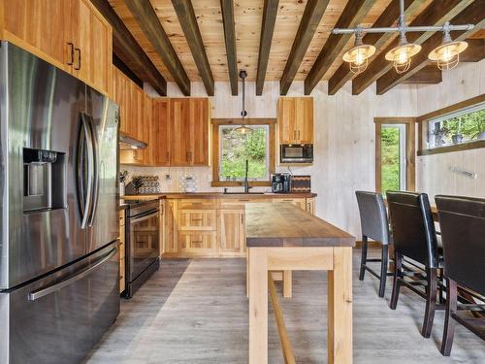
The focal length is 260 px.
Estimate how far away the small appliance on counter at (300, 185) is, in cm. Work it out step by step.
Edge pixels: (290, 183), (311, 183)
True size ≈ 32.3 cm
Apparent size = 311 - 290 = 21 px
Distance = focal length * true size / apparent size = 260 * 32.3 / 21 = 399.9 cm
